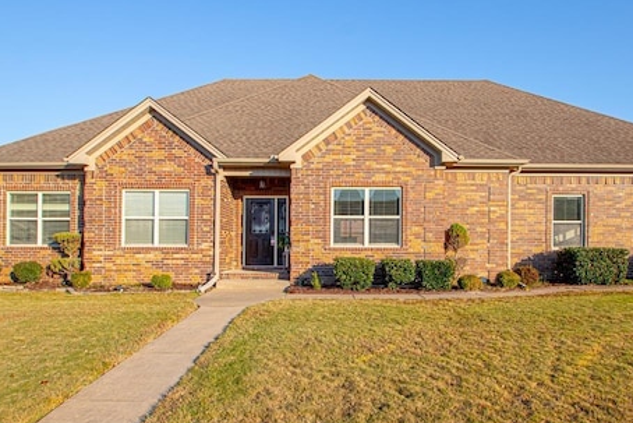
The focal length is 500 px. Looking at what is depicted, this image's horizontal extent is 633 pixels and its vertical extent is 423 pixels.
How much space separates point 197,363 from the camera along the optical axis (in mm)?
6616

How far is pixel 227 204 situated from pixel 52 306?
18.0 ft

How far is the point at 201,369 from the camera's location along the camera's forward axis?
632cm

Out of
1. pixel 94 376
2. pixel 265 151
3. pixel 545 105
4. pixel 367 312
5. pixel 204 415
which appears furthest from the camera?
pixel 545 105

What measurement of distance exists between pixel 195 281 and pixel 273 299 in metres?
3.42

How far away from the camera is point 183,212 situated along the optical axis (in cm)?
1459

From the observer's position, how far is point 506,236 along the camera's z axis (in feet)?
46.1

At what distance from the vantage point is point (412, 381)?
553 cm

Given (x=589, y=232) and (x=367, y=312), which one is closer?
(x=367, y=312)

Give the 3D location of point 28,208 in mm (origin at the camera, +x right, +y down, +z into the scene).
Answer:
(-8600, -68, 15717)

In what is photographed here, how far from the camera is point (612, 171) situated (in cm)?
1446

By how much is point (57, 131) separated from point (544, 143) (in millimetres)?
16214

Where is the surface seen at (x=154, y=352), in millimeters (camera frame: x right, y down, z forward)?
(-2331, 2040, 7350)

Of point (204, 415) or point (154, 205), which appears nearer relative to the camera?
point (204, 415)

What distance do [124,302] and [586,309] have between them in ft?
33.2

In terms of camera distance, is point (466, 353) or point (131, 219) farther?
point (131, 219)

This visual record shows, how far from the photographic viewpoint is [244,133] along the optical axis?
1587 cm

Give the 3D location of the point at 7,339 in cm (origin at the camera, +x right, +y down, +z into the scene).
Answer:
(-479, 201, 812)

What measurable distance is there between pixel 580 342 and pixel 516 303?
366cm

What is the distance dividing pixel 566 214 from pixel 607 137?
3.48 m

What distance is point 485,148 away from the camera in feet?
46.7

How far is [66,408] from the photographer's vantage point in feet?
17.2

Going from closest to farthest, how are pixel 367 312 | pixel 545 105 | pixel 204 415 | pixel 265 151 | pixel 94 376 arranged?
1. pixel 204 415
2. pixel 94 376
3. pixel 367 312
4. pixel 265 151
5. pixel 545 105
